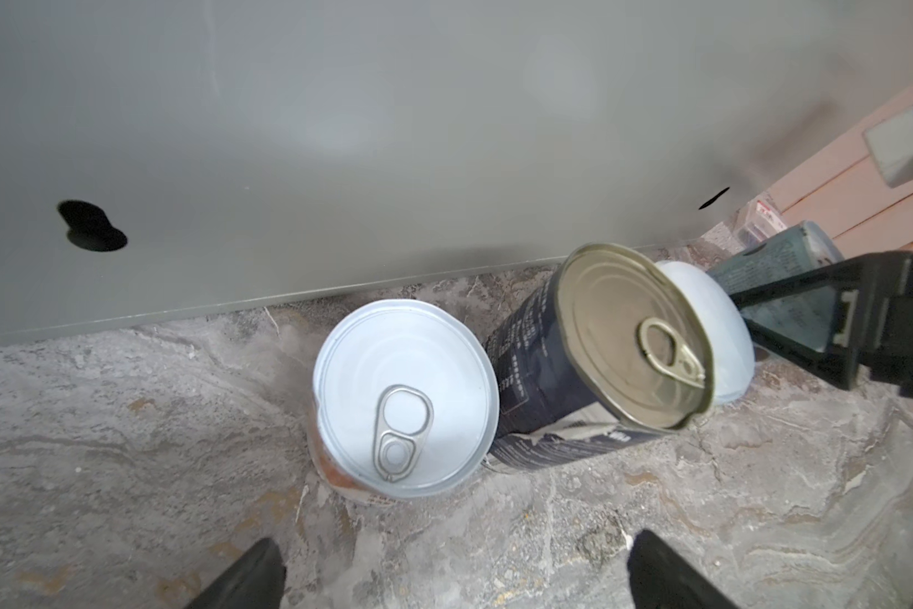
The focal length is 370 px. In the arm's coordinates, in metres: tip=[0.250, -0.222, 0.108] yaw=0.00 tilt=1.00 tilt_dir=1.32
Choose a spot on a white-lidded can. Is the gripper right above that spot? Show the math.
White-lidded can: pixel (405, 416)
Spot straight below the gripper: (376, 556)
Error right in the picture: about -0.005 m, after correcting for the viewing angle (in raw pixels, the point is right of the landing spot)
Error up in the picture: about 0.044 m
Picture right, in the arm's axes = (cos(yaw), sin(yaw)) = (cos(0.00), sin(0.00)) = (1.000, 0.000)
Picture up, in the arm's axes = (-sin(yaw), cos(yaw)) = (0.000, 1.000)
Move = error right * picture right + error up * picture up = -0.005 * (1.000, 0.000) + 0.044 * (0.000, 1.000) = (-0.005, 0.044) m
New position = tip + move = (0.250, -0.222) + (-0.005, 0.044) = (0.245, -0.178) m
Distance to move = sqrt((-0.005)^2 + 0.044^2) = 0.044 m
Lined up (within 0.02 m)? 0.044 >= 0.02, so no
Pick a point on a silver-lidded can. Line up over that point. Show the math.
Silver-lidded can: pixel (600, 353)
Spot straight below the gripper: (376, 556)
Error right in the picture: about 0.053 m
Error up in the picture: about 0.058 m
Picture right, in the arm's axes = (cos(yaw), sin(yaw)) = (cos(0.00), sin(0.00)) = (1.000, 0.000)
Picture up, in the arm's axes = (-sin(yaw), cos(yaw)) = (0.000, 1.000)
Move = error right * picture right + error up * picture up = 0.053 * (1.000, 0.000) + 0.058 * (0.000, 1.000) = (0.053, 0.058) m
New position = tip + move = (0.250, -0.222) + (0.053, 0.058) = (0.303, -0.164) m
Distance to move = sqrt(0.053^2 + 0.058^2) = 0.079 m
Already lined up (within 0.02 m)? 0.079 >= 0.02, so no
